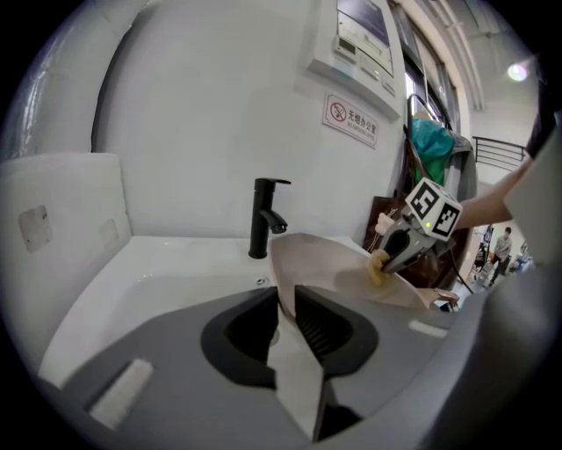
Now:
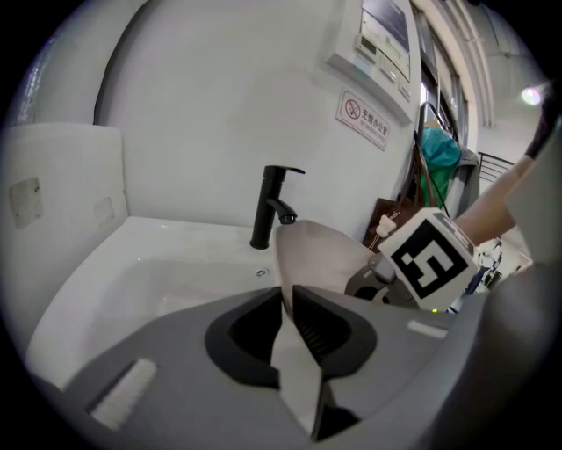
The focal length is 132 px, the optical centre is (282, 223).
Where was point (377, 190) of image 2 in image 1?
[371, 188]
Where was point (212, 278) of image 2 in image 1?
[215, 289]
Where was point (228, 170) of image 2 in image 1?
[223, 185]
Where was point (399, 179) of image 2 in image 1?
[394, 175]
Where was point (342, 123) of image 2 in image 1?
[329, 127]
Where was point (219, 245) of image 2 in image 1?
[219, 258]
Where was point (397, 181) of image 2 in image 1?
[391, 177]
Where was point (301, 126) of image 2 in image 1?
[288, 135]
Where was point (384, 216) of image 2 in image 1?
[381, 214]
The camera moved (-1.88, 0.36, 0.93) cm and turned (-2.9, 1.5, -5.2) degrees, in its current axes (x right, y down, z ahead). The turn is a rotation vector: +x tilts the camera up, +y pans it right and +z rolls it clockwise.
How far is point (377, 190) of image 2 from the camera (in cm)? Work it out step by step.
In image 1: (371, 188)
Lens distortion: too large to triangulate
Depth ≈ 45.9 cm
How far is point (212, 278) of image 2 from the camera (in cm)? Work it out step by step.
In image 1: (215, 289)
Lens distortion: too large to triangulate
Depth ≈ 22.0 cm
